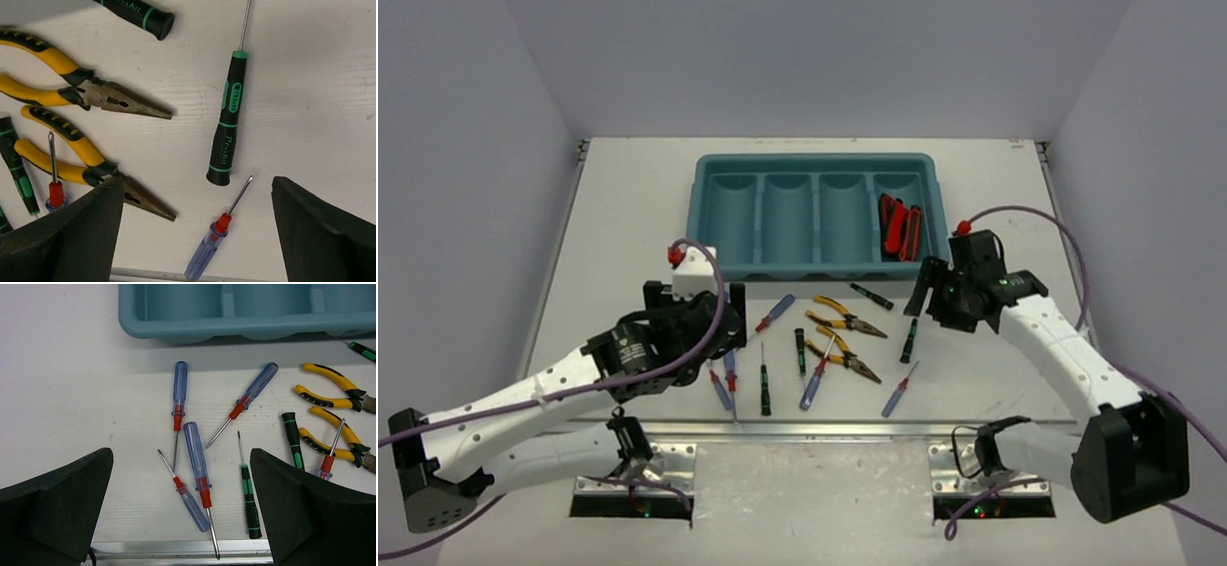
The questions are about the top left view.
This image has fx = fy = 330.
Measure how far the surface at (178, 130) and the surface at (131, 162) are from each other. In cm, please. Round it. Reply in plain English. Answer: The straight-line distance between the surface at (178, 130) and the surface at (131, 162) is 6cm.
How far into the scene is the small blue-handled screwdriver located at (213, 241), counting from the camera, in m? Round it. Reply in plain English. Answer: Along the camera's viewing axis, the small blue-handled screwdriver located at (213, 241) is 0.27m out.
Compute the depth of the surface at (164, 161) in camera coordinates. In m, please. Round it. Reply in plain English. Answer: From the viewpoint of this photo, the surface at (164, 161) is 0.27m away.
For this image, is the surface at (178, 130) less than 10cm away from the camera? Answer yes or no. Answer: No
